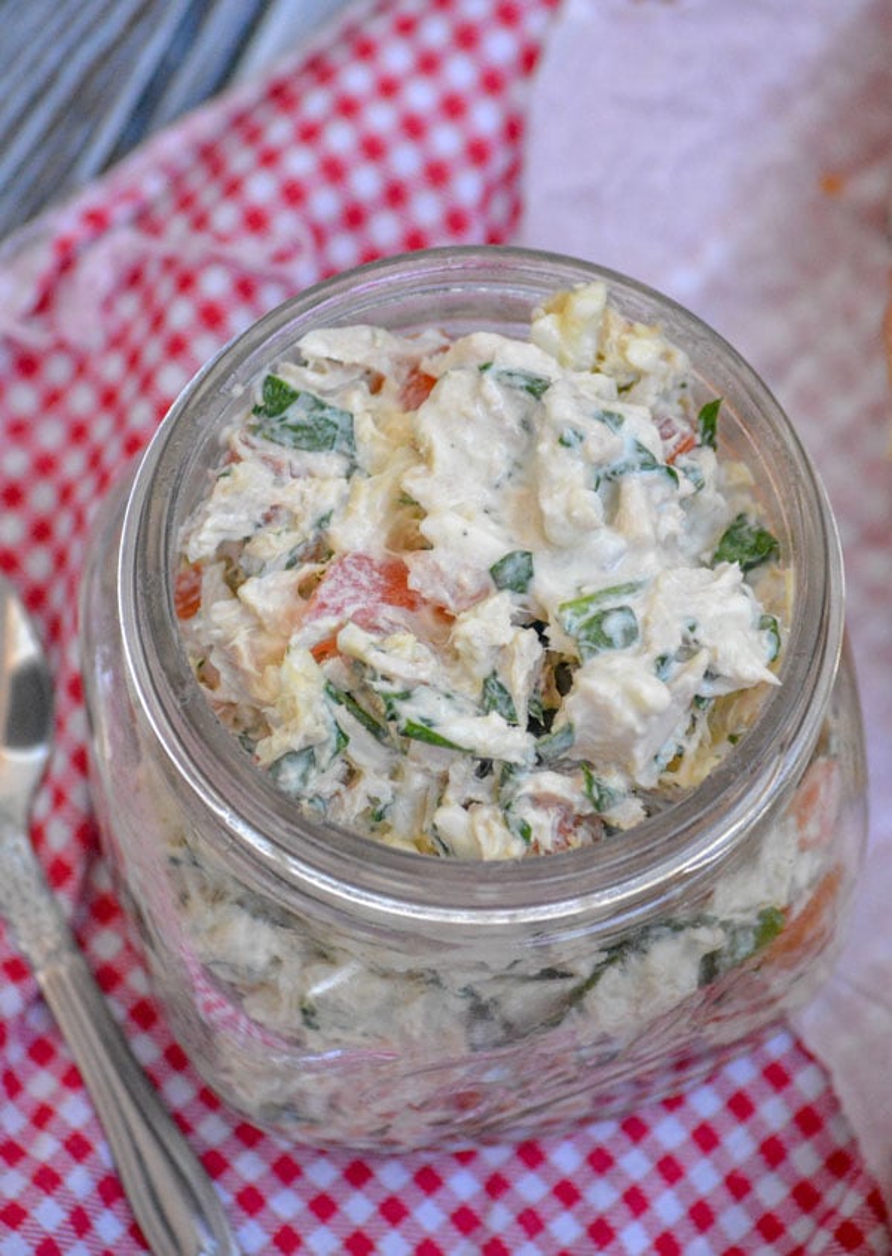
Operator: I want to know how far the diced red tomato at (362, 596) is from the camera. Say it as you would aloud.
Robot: Twenty-seven centimetres.
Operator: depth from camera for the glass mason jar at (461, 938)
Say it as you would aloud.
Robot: Twenty-seven centimetres.
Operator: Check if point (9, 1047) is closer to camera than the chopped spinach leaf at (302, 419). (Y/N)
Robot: N.
